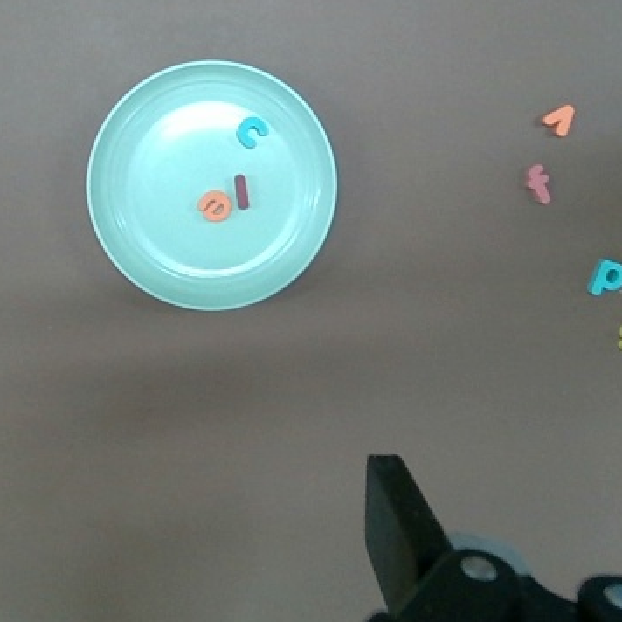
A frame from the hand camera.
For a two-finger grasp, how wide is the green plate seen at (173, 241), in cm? 19.8 cm
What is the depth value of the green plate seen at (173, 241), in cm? 55.4 cm
